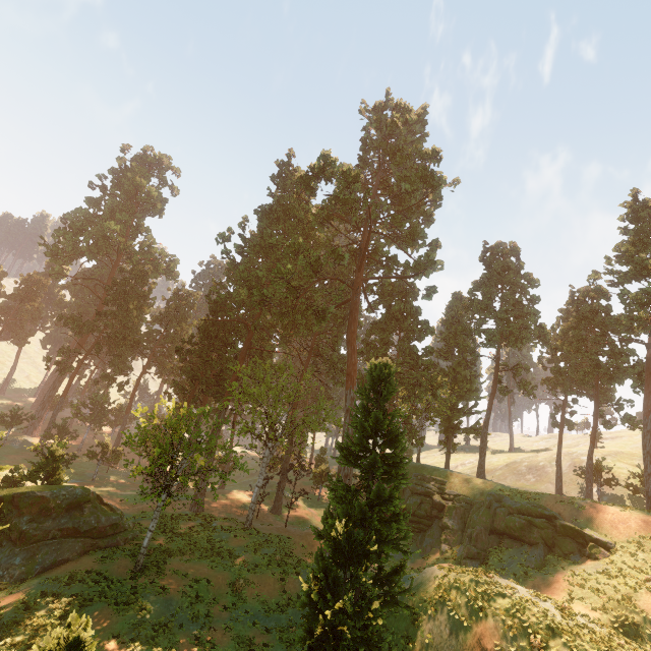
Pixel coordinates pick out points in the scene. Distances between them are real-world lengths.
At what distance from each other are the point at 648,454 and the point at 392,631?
26.0 m

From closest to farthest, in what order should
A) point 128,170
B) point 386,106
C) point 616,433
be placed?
point 386,106 → point 128,170 → point 616,433

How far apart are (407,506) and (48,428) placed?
4850 cm

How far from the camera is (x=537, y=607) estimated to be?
51.6 feet

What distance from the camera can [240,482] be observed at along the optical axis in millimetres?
52469

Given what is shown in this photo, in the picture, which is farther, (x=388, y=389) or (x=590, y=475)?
(x=590, y=475)

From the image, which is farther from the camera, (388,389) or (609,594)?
(609,594)

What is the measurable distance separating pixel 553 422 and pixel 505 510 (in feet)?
70.8

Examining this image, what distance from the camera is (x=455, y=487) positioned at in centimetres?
3459

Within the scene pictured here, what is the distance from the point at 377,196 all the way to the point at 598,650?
4189cm

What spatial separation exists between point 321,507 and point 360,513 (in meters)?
34.9

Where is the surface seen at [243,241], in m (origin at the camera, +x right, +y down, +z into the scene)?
(-9.17, -9.40, 36.47)

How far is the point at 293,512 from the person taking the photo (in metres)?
39.6

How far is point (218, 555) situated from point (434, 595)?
16.6 metres

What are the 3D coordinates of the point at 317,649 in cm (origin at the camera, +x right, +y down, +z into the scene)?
(-30, 1271, 1277)

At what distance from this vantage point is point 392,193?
41.6 m

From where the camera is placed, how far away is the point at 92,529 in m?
21.6

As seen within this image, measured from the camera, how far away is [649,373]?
29.6 m

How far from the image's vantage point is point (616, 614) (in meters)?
18.1

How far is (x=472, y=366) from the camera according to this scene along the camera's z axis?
5659cm

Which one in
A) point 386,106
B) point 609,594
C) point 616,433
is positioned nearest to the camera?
point 609,594

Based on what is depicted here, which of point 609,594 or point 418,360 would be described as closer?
point 609,594

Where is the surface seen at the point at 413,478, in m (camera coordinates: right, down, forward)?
(9.77, 17.00, 36.16)
